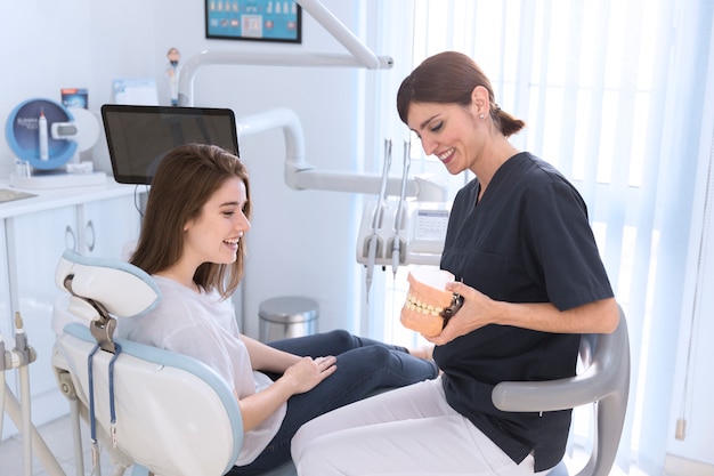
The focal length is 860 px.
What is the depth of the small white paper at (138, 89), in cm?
318.6
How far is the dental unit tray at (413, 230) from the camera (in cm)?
213.4
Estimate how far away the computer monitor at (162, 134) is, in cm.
210.9
